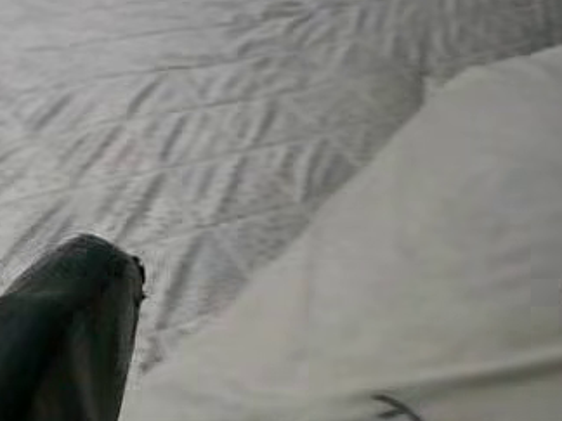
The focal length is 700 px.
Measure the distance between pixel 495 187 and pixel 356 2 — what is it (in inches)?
27.63

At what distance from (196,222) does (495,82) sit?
0.310m

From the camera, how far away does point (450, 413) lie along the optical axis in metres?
0.356

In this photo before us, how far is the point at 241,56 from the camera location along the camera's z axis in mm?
939

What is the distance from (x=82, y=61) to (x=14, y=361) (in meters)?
0.874

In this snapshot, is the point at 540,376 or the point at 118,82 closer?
the point at 540,376

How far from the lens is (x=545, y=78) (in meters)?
0.642

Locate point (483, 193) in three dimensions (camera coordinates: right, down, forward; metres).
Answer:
(0.136, -0.011, 0.472)

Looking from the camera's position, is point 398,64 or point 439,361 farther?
point 398,64

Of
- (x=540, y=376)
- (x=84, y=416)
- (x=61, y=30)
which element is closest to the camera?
(x=84, y=416)

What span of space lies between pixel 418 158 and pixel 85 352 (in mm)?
477

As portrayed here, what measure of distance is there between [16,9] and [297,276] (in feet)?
2.368

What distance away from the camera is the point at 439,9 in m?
1.110

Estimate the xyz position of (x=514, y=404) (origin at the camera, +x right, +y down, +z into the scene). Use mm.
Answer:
(120, 100, 355)

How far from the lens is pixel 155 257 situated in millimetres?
629

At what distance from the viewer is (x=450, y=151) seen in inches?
20.98

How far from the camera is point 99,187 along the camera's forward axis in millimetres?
700

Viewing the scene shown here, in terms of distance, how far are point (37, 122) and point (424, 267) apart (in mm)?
515

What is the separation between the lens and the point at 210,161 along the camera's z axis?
75.0cm

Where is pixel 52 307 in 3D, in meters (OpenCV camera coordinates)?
(-0.024, 0.010, 0.076)

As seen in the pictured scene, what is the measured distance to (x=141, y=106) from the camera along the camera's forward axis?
0.820 metres

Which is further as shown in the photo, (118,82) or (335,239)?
(118,82)

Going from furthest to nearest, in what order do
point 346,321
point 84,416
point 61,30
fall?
point 61,30
point 346,321
point 84,416
